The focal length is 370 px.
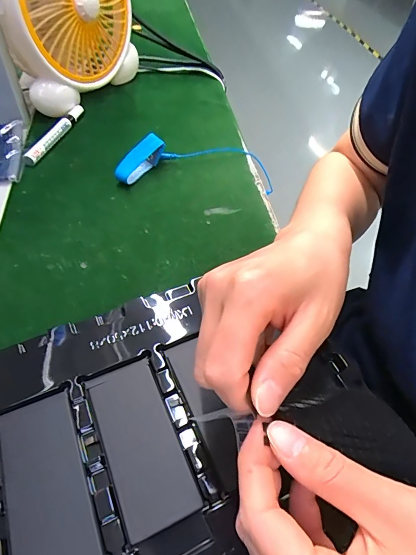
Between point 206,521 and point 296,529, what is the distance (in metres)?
0.100

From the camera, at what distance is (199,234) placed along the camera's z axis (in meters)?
0.392

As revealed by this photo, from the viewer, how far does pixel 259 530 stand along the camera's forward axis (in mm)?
142

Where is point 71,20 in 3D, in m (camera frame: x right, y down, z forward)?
(-0.185, -0.348, 0.495)

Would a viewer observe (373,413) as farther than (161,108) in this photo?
No

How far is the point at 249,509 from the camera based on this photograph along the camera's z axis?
14.6cm

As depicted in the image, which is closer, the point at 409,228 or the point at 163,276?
the point at 409,228

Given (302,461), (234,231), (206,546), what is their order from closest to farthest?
(302,461)
(206,546)
(234,231)

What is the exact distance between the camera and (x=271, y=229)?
1.326ft

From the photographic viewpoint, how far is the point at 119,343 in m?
0.290

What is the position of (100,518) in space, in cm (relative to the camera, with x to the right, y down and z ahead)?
(-6.5, 14.5, 22.2)

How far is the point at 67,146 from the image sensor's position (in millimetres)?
478

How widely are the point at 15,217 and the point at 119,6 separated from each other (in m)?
0.376

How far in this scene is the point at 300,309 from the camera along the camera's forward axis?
0.188 m

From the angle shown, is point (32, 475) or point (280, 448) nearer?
point (280, 448)

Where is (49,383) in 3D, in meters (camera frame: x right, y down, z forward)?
(-0.115, 0.077, 0.266)

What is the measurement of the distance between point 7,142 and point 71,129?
8.7 centimetres

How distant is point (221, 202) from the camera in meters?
0.427

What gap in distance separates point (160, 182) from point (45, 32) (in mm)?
248

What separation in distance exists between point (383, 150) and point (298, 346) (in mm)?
214

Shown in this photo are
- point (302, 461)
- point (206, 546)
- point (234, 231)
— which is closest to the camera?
point (302, 461)

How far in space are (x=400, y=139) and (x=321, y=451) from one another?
0.722ft

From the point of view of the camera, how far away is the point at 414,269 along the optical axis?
24.9 cm
